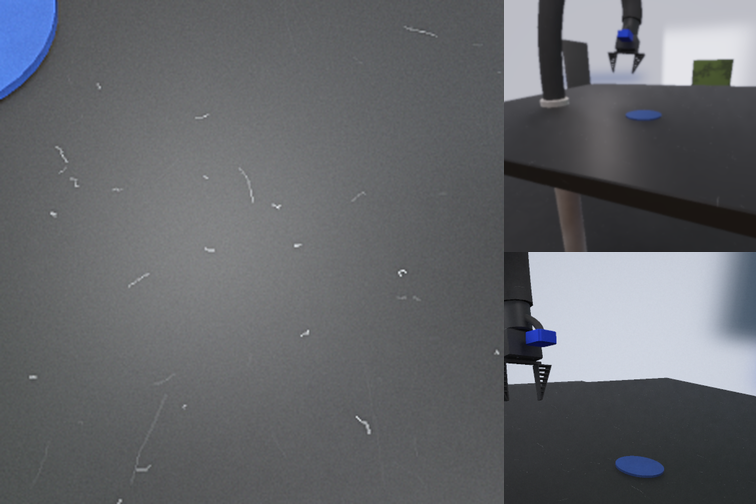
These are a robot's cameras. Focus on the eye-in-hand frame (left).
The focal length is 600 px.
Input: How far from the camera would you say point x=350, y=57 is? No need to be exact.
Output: ~240 millimeters
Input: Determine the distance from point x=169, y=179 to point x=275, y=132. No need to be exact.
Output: ~43 millimeters
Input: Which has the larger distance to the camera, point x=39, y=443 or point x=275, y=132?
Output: Point x=275, y=132
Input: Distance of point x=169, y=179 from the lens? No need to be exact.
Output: ~219 millimeters
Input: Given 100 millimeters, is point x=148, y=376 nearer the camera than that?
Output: No
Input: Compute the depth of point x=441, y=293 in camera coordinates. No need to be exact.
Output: ~207 millimeters
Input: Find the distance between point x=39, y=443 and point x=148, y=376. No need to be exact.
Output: ~39 millimeters
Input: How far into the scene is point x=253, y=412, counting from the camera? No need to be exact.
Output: ~191 millimeters
